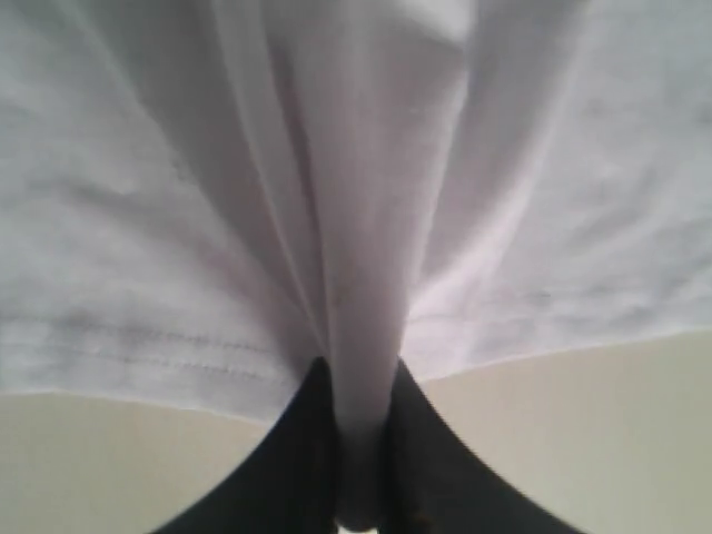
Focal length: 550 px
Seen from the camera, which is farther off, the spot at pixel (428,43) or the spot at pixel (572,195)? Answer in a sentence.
The more distant is the spot at pixel (572,195).

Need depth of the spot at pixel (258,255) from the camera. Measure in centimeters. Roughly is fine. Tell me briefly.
15 centimeters or so.

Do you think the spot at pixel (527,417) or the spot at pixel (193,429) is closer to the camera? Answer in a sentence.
The spot at pixel (193,429) is the nearer one.

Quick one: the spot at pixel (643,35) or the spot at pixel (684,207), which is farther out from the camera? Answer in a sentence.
The spot at pixel (684,207) is deeper.

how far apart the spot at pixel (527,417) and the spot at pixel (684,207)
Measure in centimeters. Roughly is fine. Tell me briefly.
About 9 centimeters, straight-line.

